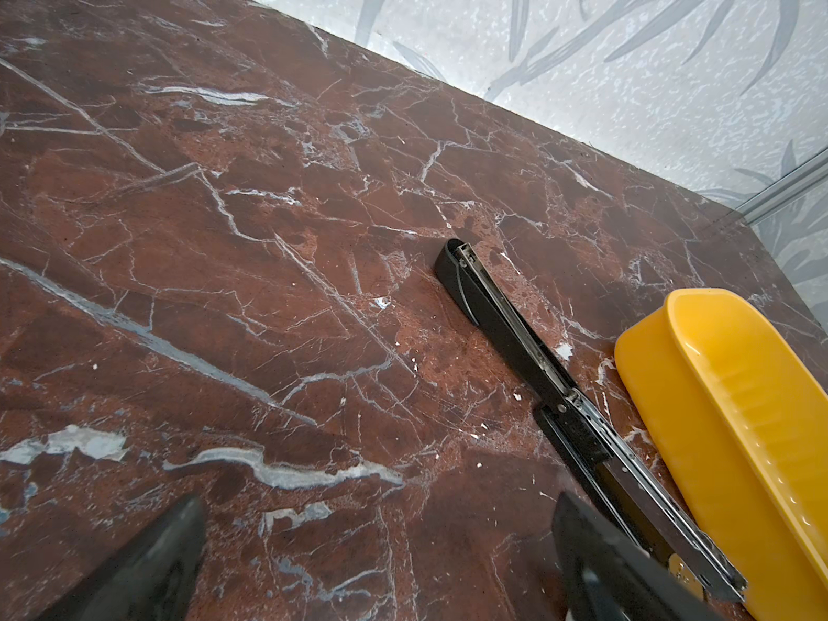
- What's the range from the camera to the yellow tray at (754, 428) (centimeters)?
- 34.1 cm
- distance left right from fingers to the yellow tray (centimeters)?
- Right: 36.8 cm
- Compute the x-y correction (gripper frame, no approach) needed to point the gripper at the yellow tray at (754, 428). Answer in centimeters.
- Right: 36.8 cm, then down: 15.9 cm
